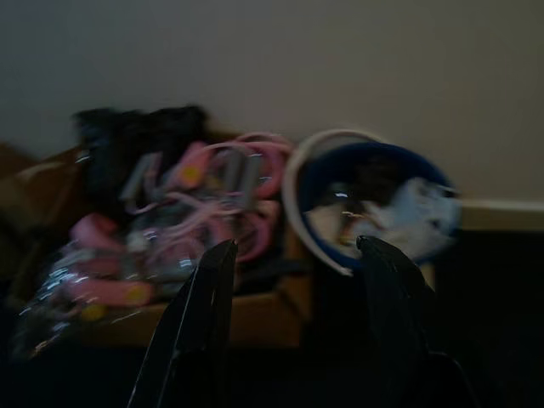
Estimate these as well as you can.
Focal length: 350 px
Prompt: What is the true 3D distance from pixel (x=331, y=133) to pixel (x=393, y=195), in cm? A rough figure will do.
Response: ~17 cm

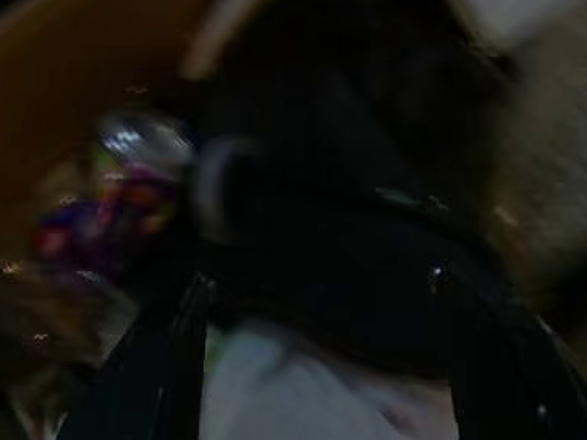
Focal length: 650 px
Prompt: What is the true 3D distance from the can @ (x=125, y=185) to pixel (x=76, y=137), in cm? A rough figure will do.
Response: ~6 cm

